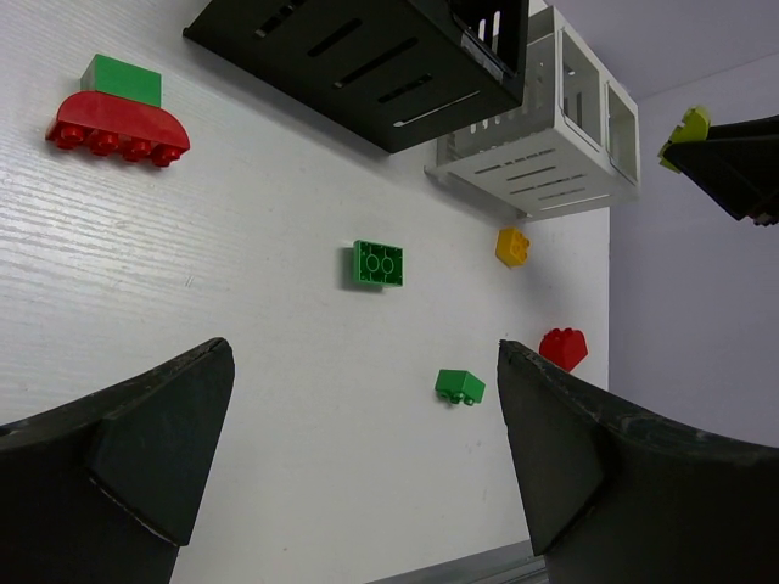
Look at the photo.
Side of the gripper the yellow square brick at <513, 246> is on (as seen in the image): right
The red arched lego at <106, 122> is, relative to the gripper in this image, on the left.
To reach the small lime plastic brick at <377, 262>, the red arched lego at <106, 122> would have to move horizontally in the image, toward the right.
Which way the green lego at <110, 76> moves to reach the yellow square brick at <513, 246>, left or right in the image: right.
